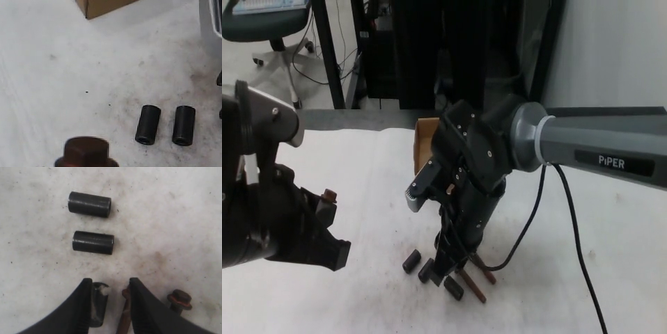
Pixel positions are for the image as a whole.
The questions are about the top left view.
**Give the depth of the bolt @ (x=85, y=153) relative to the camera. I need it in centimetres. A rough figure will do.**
It's about 10cm away.

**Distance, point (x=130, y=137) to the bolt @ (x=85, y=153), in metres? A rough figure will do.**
They're about 0.24m apart.

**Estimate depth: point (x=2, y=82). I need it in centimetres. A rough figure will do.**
The camera is 36cm from point (x=2, y=82).

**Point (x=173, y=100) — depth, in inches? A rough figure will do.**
Its depth is about 14in.

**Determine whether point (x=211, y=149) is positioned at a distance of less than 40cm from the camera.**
Yep.

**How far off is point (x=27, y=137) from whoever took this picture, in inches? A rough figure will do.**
13in from the camera.

